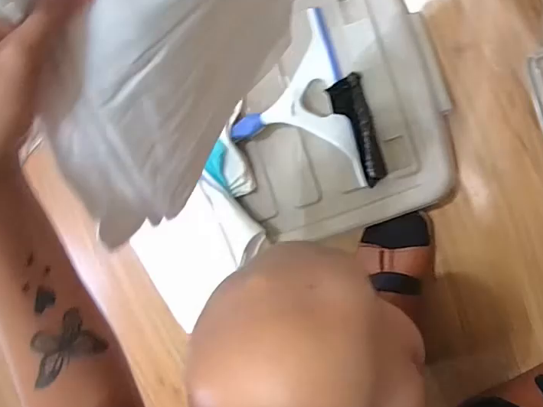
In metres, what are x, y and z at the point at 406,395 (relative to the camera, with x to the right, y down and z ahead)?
(0.074, 0.110, 0.245)

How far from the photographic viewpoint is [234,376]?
0.698 feet

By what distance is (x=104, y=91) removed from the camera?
0.811ft

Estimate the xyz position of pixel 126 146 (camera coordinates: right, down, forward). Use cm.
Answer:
(-9.2, -3.7, 28.6)

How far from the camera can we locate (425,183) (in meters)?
0.525

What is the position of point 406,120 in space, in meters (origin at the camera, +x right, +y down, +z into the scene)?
(0.152, -0.099, 0.527)

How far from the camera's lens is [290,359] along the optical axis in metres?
0.204

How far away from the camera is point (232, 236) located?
1.977 feet

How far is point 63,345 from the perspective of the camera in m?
0.260

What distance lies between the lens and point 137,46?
23.8 cm

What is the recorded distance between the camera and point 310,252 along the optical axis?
0.807 feet

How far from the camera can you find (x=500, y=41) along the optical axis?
0.488m
